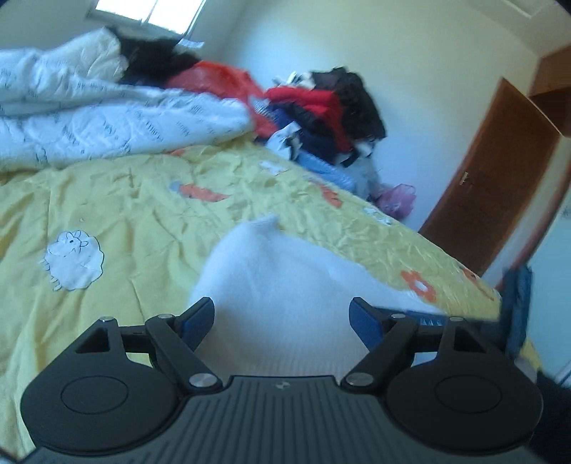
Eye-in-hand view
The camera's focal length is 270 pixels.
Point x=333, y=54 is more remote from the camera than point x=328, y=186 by 129 centimetres.
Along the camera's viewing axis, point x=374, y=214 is 73 centimetres out.
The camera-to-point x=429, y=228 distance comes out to 225 centimetres.
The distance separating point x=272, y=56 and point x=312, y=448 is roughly 283 centimetres.
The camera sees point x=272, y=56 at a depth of 219 centimetres.
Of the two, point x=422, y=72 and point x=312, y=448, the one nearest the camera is point x=312, y=448.
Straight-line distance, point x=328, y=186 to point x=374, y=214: 16 centimetres.
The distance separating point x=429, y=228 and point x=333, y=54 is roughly 187 centimetres.
